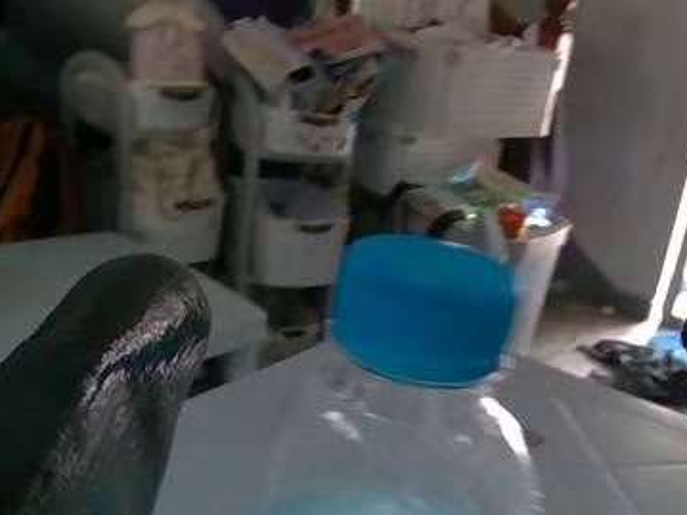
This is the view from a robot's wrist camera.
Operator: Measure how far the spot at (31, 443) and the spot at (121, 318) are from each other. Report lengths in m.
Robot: 0.019 m
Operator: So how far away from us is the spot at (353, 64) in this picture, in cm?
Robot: 146.5 cm
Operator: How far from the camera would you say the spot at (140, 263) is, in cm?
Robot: 9.4 cm
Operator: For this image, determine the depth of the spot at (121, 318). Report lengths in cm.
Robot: 8.2 cm
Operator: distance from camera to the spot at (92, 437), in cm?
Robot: 7.0 cm
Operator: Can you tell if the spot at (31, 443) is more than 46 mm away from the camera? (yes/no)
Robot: yes
